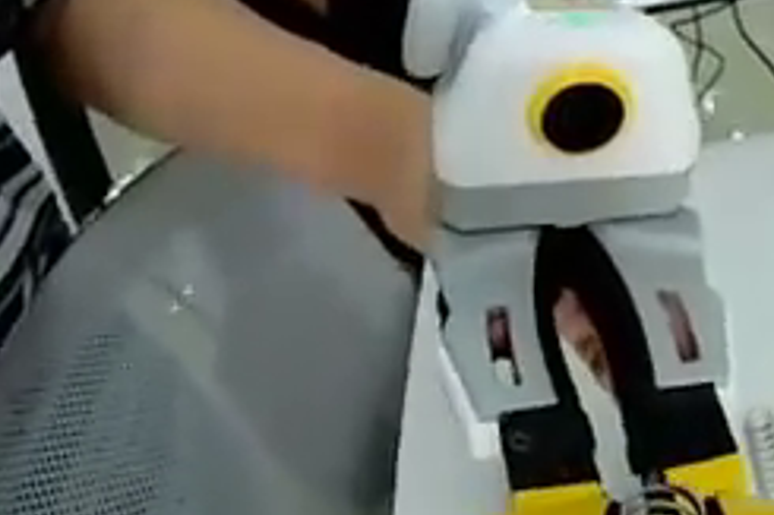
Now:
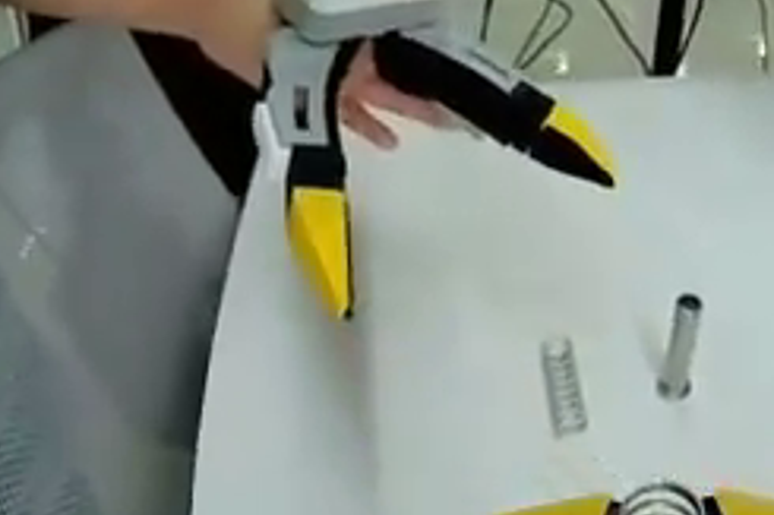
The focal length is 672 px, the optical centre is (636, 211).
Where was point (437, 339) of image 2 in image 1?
hidden
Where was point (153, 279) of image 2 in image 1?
[336, 367]
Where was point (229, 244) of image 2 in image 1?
[410, 326]
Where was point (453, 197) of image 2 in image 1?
hidden
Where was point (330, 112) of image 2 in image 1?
moved
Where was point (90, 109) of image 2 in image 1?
[257, 203]
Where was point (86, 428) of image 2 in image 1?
out of view
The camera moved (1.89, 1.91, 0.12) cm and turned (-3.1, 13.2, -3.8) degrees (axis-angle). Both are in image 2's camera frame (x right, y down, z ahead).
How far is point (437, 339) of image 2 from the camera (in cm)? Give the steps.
Same point in image 1: hidden, so can't triangulate
Depth by eye ≈ 33.0 cm
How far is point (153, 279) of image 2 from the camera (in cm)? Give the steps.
Same point in image 1: (336, 367)
Lens distortion: too large to triangulate
Depth by eye ≈ 30.4 cm
